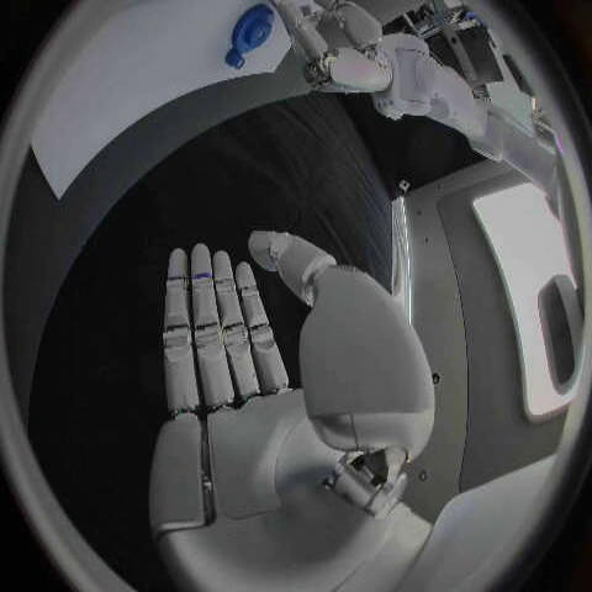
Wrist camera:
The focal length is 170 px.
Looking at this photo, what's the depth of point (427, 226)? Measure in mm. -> 1757 millimetres.
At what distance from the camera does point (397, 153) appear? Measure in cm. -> 192.2 centimetres.
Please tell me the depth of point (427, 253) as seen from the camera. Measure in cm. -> 162.6 centimetres.
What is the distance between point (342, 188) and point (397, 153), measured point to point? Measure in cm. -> 173.3 centimetres.
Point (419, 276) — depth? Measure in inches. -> 63.2 inches.
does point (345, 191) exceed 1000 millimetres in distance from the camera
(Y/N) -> Y.
